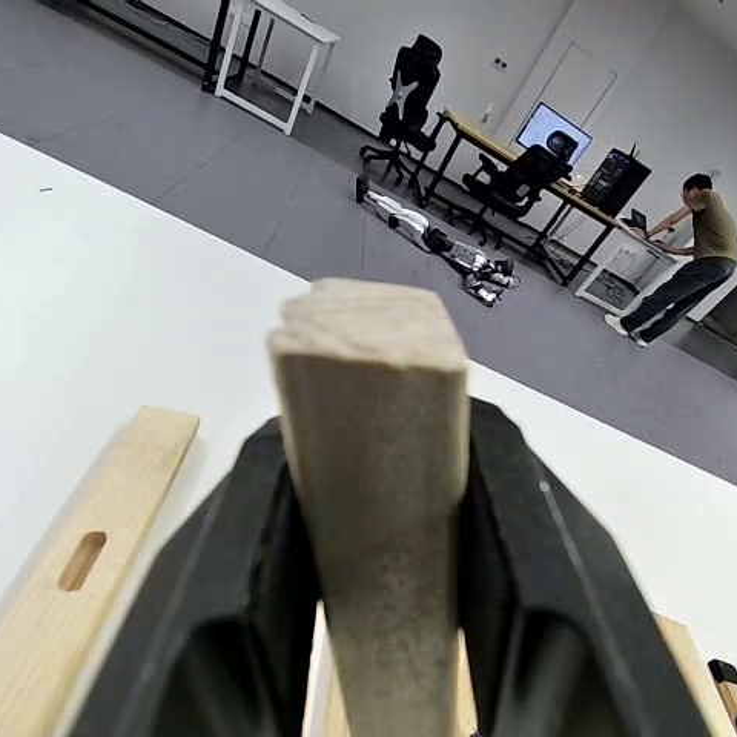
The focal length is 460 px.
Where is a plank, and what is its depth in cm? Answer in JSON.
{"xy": [370, 361], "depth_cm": 5.6}
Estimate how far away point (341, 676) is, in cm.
8.1
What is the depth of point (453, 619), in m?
0.073
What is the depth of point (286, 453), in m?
0.063
